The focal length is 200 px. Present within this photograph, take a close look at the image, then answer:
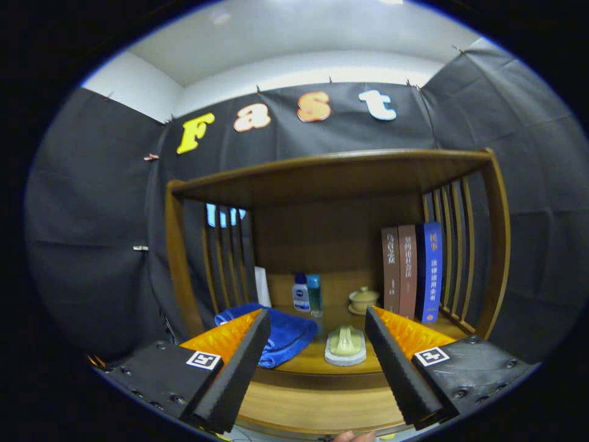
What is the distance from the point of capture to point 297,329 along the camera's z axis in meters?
0.344

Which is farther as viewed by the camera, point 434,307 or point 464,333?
point 434,307

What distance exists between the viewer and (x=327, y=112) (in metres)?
0.985

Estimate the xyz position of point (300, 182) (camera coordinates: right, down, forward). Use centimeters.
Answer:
(0.9, -7.7, 34.7)

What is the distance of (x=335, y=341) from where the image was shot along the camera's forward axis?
30.7cm

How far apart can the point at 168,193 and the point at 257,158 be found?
2.513 feet

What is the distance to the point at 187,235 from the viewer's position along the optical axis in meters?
1.034

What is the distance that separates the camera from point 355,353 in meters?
0.264

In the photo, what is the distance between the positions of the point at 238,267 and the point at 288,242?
17.4 cm

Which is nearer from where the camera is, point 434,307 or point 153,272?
point 434,307

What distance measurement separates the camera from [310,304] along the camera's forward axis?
517mm

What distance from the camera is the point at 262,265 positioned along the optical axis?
62.2 cm

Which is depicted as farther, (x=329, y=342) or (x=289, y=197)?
(x=289, y=197)

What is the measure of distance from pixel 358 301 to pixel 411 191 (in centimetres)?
36.2

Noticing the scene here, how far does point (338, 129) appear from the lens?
0.960 m

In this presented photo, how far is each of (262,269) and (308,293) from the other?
5.85 inches

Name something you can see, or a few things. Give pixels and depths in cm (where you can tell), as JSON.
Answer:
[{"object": "pale green scrubbing brush", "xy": [345, 344], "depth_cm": 28.0}, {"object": "small wooden cabinet", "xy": [496, 245]}, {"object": "countertop", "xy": [313, 363], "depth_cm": 27.9}, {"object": "saucer", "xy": [364, 299], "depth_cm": 45.1}, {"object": "blue cap", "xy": [300, 279], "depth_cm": 54.3}, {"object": "blue towel", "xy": [288, 334], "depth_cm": 32.5}]

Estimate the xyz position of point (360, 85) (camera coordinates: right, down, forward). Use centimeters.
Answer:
(39.7, -104.7, 98.9)
